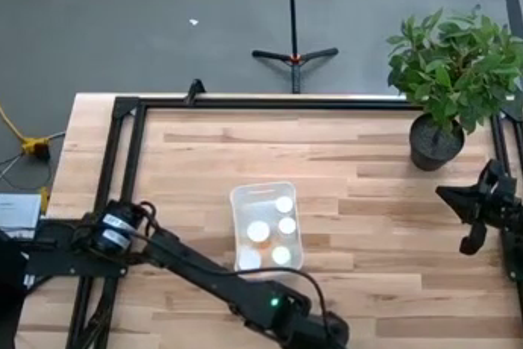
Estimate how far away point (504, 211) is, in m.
0.811
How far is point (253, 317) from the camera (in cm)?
71.3
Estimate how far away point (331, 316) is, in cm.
88.0
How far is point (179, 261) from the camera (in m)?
0.677
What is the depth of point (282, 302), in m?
0.740
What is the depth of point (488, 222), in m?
0.875
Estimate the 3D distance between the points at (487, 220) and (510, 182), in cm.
8.7
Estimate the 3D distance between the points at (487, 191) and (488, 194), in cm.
1.5
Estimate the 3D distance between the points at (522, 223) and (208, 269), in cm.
54.9
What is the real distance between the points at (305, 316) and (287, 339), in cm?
4.6
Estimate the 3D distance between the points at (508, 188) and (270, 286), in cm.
43.1
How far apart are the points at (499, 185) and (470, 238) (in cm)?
10.3
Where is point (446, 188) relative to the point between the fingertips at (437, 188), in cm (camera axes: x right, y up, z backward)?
1.5, 0.0, 0.8
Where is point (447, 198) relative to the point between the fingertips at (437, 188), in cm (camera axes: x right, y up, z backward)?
1.7, -1.7, 1.1
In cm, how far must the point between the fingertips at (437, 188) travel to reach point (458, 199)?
4.4
